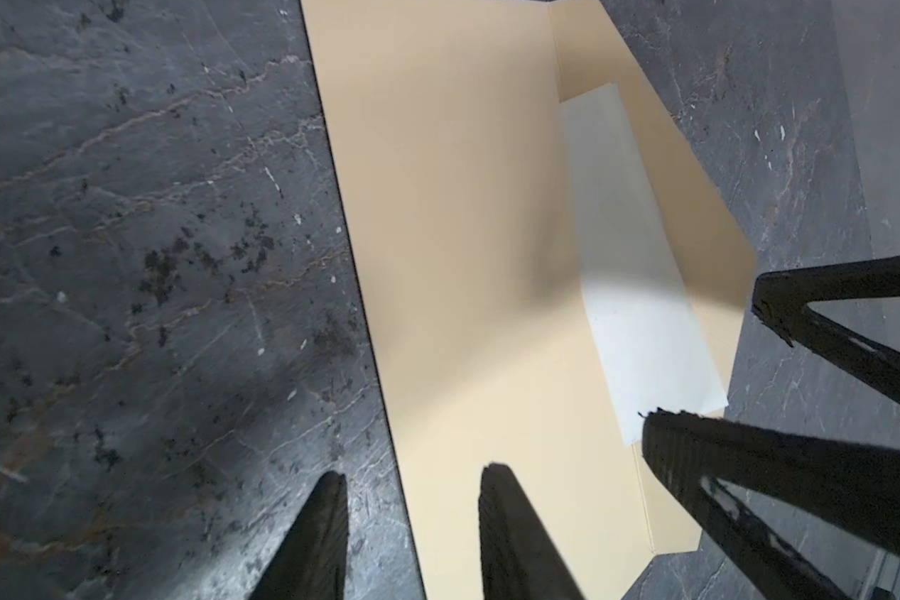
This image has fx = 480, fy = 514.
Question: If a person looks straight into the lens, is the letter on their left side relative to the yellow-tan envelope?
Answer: yes

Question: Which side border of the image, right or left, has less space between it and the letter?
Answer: right

